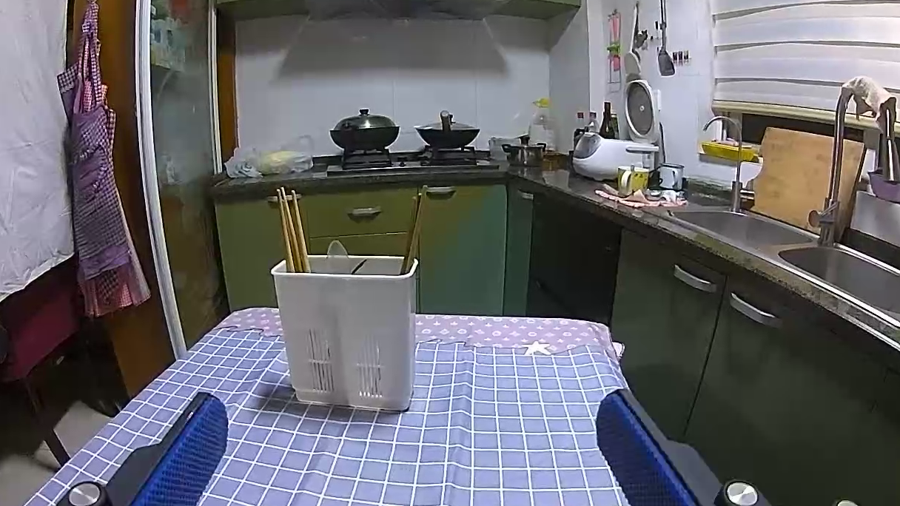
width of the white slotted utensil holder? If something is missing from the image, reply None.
About 0.140 m.
